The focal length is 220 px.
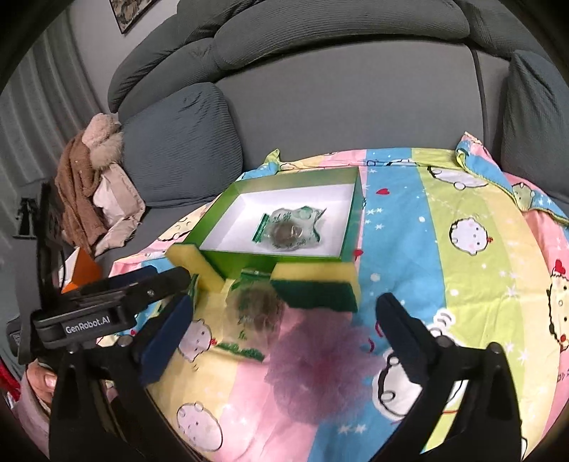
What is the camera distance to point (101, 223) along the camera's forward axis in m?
0.584

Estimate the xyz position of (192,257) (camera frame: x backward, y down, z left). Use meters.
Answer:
(-0.292, 0.037, 0.133)

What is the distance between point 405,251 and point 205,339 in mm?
308

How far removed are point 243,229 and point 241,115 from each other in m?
0.387

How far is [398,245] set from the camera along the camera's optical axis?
0.281 metres

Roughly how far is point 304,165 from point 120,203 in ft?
2.110

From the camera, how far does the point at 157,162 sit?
54.4cm

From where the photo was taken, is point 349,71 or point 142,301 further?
point 349,71

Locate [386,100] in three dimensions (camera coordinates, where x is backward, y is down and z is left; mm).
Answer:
(-425, -323, -247)

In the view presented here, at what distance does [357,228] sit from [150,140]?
2.030 ft

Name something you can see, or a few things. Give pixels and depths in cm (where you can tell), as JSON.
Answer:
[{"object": "cloth", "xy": [462, 249], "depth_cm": 23.4}, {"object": "green box", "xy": [350, 220], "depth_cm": 25.3}, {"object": "purple mesh puff", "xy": [320, 363]}]

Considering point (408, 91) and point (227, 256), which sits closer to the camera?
point (227, 256)

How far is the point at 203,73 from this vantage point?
51.0 centimetres

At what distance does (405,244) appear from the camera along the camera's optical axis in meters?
0.278

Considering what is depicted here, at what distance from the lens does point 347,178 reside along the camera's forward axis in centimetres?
36.1

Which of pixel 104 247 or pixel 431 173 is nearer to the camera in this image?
pixel 431 173

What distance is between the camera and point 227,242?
41.9cm

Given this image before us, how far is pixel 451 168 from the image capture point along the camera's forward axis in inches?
14.14
